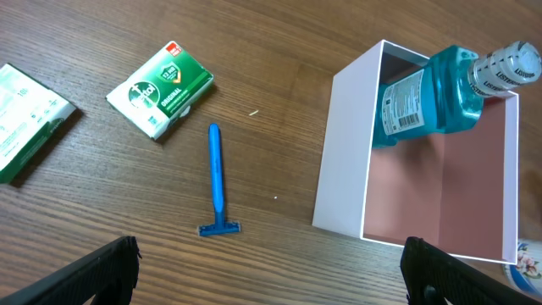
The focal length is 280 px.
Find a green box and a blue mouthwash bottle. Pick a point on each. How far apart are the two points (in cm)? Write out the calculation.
Green box: at (153, 97), depth ≈ 25.6 cm
Blue mouthwash bottle: at (429, 102), depth ≈ 25.7 cm
Offset across the image ≈ 25.9 cm
Depth offset = 25.7 - 25.6 = 0.1 cm
Straight-line distance = √(offset across the image² + depth offset²) = √(25.9² + 0.1²) = 25.9 cm
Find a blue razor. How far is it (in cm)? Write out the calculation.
Pixel: (223, 227)
Opposite edges: (219, 128), (219, 234)
Size in the image = 234 - 128 = 106 px
Actual size ≈ 11.0 cm
Depth = focal length × actual size / size in the image = 280 × 11.0 / 106 = 29.1 cm
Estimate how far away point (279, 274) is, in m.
0.30
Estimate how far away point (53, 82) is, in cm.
25.8
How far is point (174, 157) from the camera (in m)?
0.28
